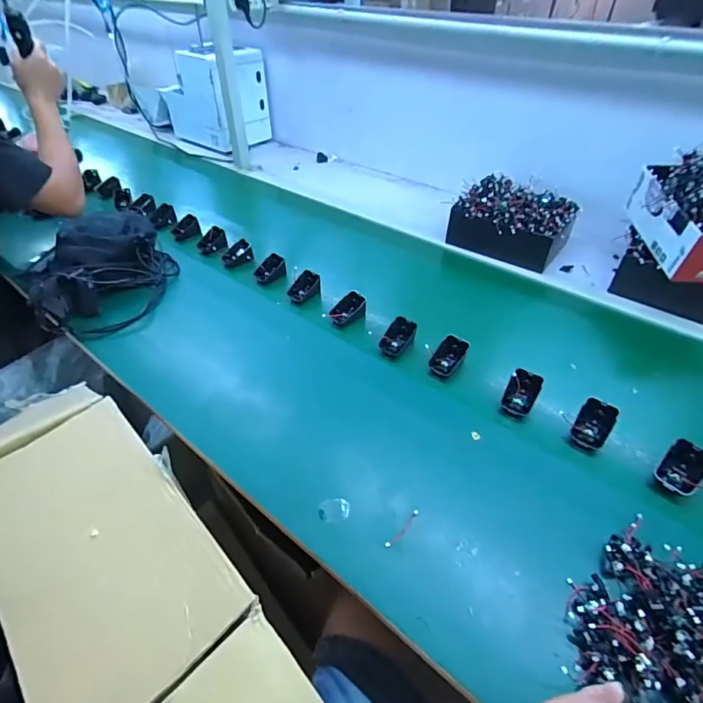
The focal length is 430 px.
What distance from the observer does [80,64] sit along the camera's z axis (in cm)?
193.9

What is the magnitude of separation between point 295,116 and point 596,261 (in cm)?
112.1

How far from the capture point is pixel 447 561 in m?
0.480

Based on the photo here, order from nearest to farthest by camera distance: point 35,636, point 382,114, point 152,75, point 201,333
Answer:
1. point 35,636
2. point 201,333
3. point 382,114
4. point 152,75

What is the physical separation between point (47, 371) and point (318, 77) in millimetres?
1198

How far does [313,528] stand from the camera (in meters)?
0.513

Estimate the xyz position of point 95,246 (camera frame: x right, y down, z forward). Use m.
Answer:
(-0.496, -0.202, 0.825)

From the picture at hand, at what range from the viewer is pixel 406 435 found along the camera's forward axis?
2.138 ft

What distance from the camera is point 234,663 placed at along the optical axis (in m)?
0.365

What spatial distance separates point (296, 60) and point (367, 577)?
1.534 meters

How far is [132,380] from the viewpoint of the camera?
715mm

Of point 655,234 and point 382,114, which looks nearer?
point 655,234

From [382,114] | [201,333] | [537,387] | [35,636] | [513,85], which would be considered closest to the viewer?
[35,636]

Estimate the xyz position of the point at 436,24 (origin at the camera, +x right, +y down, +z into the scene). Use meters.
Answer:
(0.238, -0.909, 1.187)

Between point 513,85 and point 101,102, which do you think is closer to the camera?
point 513,85

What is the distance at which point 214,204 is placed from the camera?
5.313 ft

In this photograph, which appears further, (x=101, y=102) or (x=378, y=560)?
(x=101, y=102)

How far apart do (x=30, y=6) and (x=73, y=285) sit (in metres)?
1.404

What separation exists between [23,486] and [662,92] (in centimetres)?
125.0

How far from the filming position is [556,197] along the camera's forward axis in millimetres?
950

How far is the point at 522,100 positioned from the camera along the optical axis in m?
1.123

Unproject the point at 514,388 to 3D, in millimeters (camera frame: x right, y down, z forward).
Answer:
(241, 55, 633)
